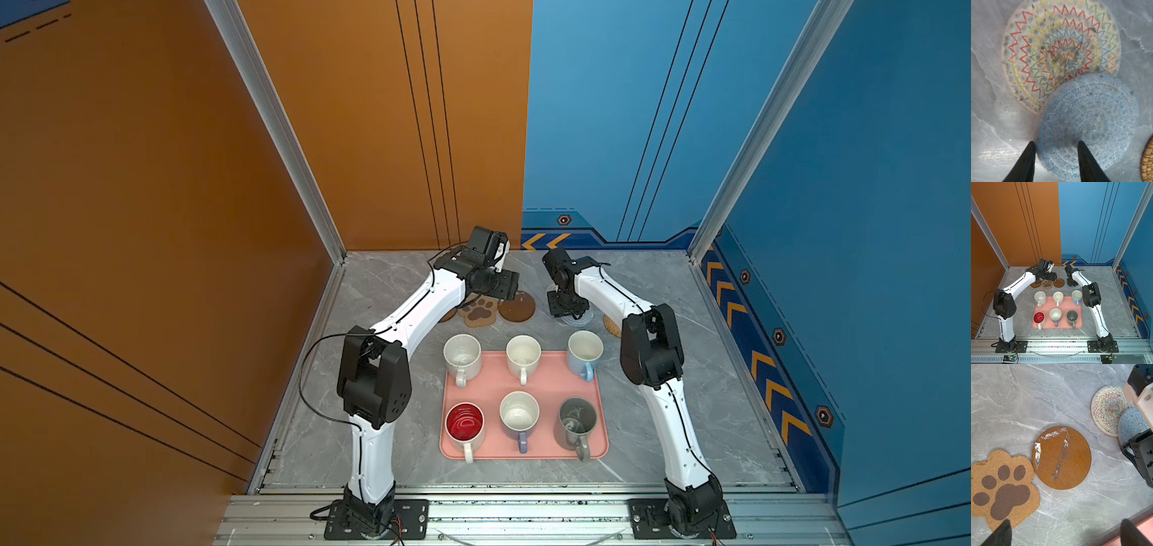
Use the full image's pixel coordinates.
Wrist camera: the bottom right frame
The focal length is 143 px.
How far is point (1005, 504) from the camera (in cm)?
23.6
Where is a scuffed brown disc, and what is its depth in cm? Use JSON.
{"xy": [1062, 458], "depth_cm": 26.0}
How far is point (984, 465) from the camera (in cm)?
24.3
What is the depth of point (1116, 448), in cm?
28.9
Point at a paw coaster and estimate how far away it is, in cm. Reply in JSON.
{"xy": [1002, 489], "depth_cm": 23.9}
